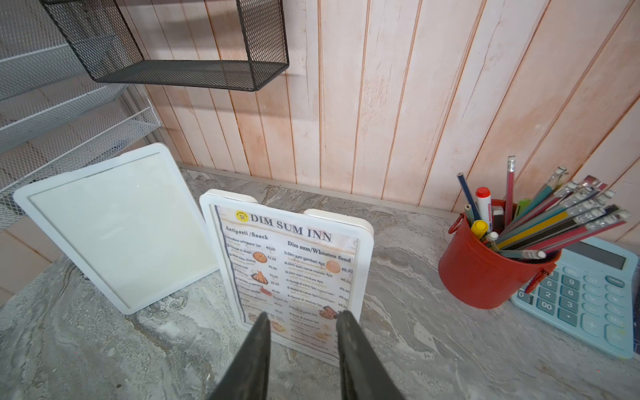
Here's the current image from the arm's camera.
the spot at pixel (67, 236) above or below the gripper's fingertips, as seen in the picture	Above.
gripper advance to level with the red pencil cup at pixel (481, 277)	0.16 m.
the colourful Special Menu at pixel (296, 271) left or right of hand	Left.
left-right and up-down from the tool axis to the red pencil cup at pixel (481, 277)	Right 0.22 m and down 0.13 m.
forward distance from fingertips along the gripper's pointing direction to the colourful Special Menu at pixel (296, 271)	0.11 m.
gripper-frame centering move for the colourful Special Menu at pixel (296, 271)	Left 0.01 m and down 0.08 m.
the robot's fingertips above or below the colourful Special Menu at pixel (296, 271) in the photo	Below.
